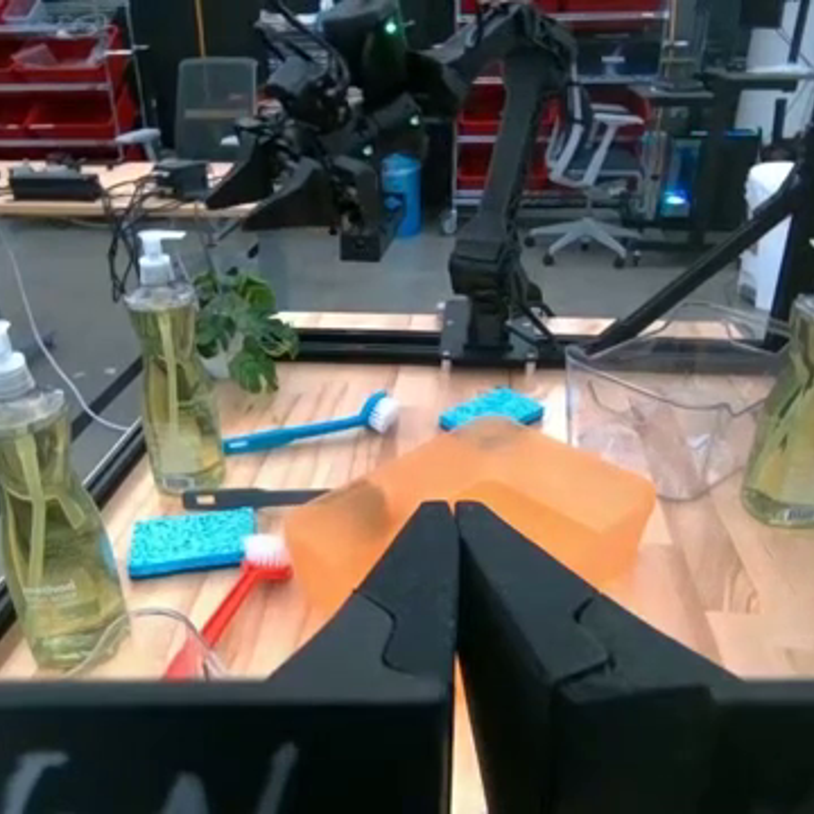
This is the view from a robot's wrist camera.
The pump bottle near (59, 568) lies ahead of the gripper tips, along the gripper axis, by 323 millimeters.
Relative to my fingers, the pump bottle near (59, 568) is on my left.
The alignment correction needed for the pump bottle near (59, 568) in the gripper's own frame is 231 millimeters left and 207 millimeters down.
